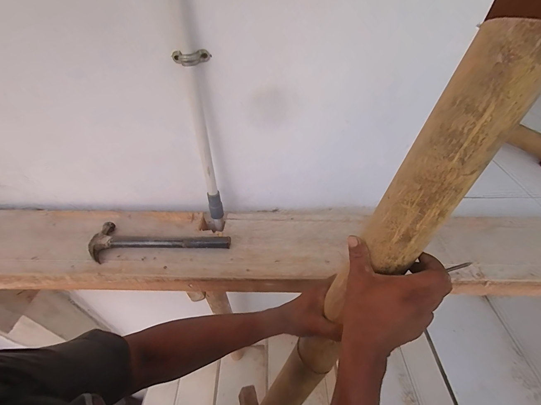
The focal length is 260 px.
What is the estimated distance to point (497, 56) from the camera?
0.706 ft

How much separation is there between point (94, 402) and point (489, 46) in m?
0.466

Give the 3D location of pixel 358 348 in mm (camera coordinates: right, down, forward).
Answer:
(94, 156, 275)

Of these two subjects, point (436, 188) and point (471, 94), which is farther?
point (436, 188)

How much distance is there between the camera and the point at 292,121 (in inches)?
24.53

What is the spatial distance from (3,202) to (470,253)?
45.62 inches

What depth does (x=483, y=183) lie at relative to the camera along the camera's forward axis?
2.626 ft

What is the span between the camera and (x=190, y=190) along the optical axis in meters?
0.705

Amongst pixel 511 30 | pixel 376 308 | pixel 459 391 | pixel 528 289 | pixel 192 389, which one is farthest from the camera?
pixel 192 389

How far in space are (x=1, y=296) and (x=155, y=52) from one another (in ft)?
2.828

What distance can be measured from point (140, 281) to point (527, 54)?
25.99 inches

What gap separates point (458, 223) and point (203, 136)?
664mm

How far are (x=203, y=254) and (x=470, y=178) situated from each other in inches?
19.13

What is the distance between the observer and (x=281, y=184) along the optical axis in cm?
69.3

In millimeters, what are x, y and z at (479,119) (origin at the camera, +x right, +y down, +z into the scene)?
(188, -75, 231)

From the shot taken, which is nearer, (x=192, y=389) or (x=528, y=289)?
(x=528, y=289)

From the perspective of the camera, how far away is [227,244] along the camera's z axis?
22.92 inches

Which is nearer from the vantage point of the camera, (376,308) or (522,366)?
(376,308)

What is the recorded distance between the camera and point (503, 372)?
2.409ft

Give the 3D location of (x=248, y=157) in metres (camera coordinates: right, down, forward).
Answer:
(-0.056, -0.116, 0.654)

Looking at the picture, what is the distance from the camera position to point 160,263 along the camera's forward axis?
548 millimetres

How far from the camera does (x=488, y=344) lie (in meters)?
0.784

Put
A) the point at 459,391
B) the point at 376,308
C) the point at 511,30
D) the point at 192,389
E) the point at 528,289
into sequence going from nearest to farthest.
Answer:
the point at 511,30 < the point at 376,308 < the point at 528,289 < the point at 459,391 < the point at 192,389
